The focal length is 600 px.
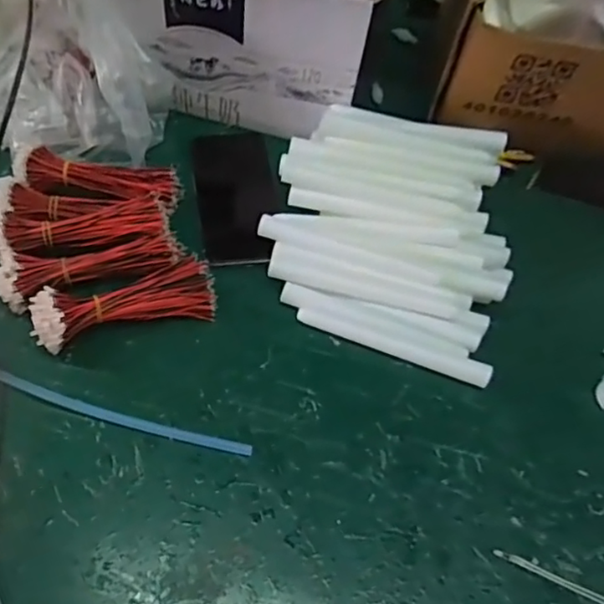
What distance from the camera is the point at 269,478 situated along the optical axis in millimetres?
403

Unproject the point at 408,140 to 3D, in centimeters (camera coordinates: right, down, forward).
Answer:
(8.9, -13.7, 57.7)

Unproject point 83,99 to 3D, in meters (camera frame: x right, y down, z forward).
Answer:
(-0.192, -0.173, 0.530)

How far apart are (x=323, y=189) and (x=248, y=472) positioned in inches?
10.05

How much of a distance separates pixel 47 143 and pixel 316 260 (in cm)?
26.9

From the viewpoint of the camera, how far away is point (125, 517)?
373mm

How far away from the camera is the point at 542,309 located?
0.534 m

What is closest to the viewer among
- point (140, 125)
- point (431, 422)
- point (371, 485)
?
point (371, 485)

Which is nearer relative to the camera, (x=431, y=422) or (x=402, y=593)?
(x=402, y=593)

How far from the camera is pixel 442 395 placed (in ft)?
1.547

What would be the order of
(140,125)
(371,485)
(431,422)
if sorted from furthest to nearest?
(140,125), (431,422), (371,485)

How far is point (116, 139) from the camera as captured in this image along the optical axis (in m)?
0.544

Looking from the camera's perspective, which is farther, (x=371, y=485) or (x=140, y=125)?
(x=140, y=125)

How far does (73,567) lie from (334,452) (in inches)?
7.72

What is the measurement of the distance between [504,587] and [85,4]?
1.803 ft

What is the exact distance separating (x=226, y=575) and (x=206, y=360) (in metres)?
0.166

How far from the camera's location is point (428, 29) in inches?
30.02

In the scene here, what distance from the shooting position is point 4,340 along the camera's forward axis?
0.431m

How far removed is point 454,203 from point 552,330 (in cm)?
13.2

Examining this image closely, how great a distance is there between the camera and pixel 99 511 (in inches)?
14.60

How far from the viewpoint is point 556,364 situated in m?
0.500

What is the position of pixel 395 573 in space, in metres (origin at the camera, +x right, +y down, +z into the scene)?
(0.061, 0.179, 0.381)

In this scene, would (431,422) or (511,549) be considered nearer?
(511,549)
